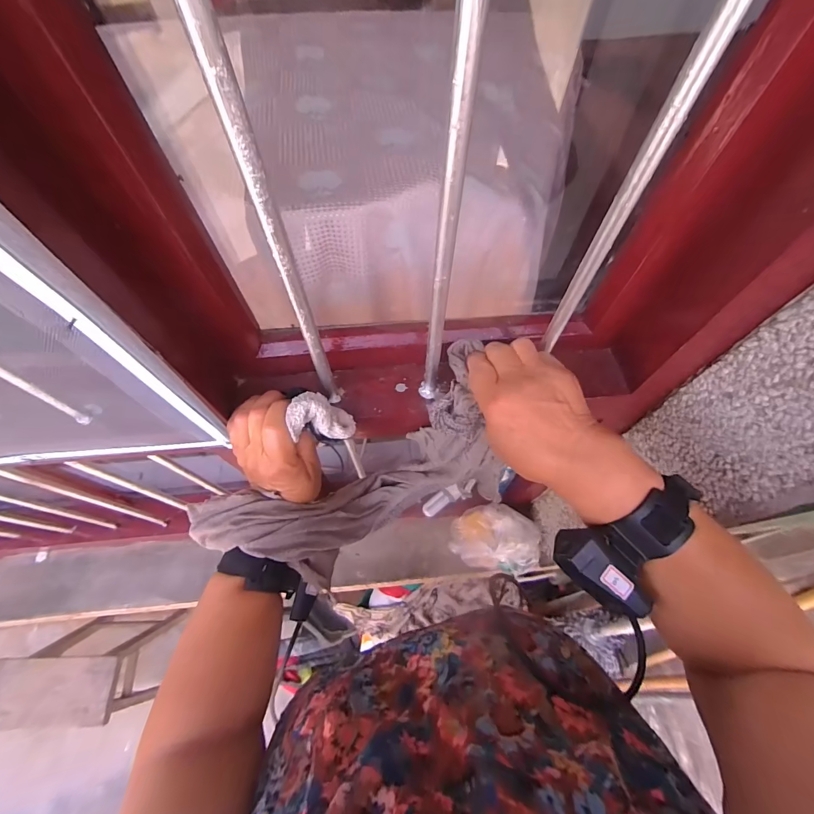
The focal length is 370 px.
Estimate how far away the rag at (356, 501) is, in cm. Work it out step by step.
Opposite edges: (189, 527), (482, 349)
Physical span ~ 33.5 cm
Apparent span = sqrt((482 - 189)**2 + (527 - 349)**2) = 343 px
Depth = focal length * physical span / apparent span = 370 * 33.5 / 343 = 36.1 cm
